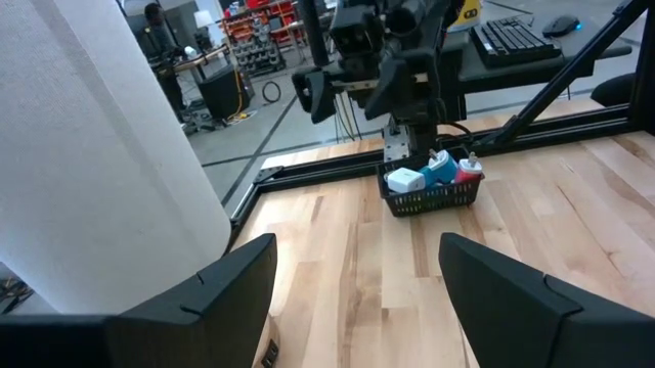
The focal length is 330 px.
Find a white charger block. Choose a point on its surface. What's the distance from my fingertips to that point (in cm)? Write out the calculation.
Where the fingertips would meet: pixel (361, 244), depth ≈ 11.0 cm
White charger block: pixel (405, 180), depth ≈ 50.8 cm
Ahead = object depth − fingertip depth = 50.8 − 11.0 = 39.8 cm
Right of the fingertips ≈ 10.5 cm
Down from the fingertips ≈ -2.9 cm
Straight-line distance = √(ahead² + right² + down²) = √(39.8² + 10.5² + (-2.9)²) = 41.3 cm
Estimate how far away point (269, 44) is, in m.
5.439
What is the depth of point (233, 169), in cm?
325.8
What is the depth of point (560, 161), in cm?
54.7
